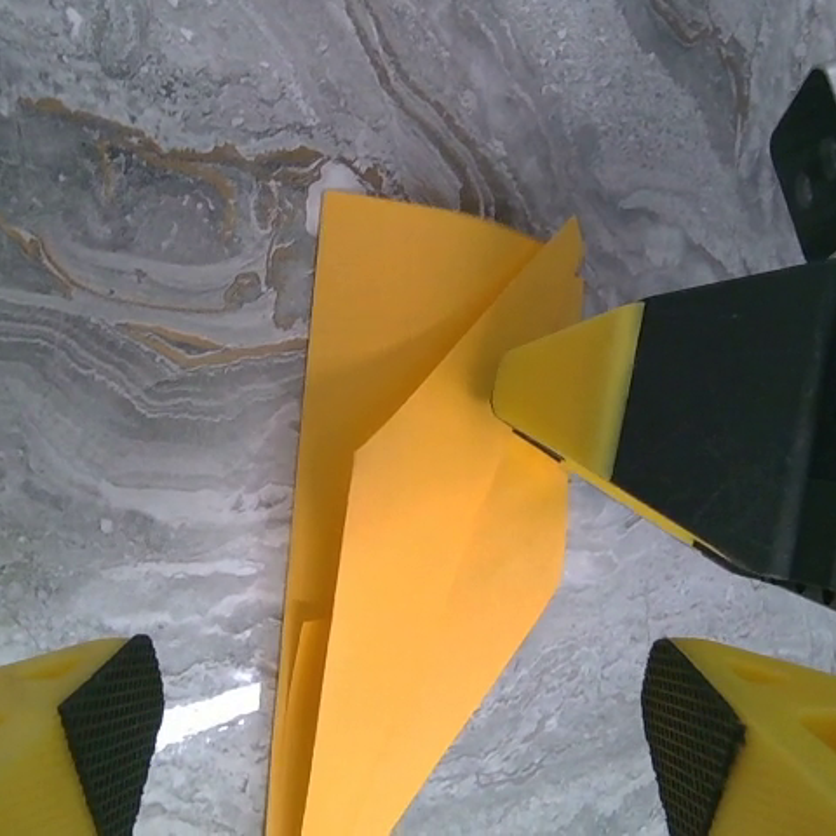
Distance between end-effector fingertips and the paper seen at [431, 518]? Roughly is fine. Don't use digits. Seven centimetres
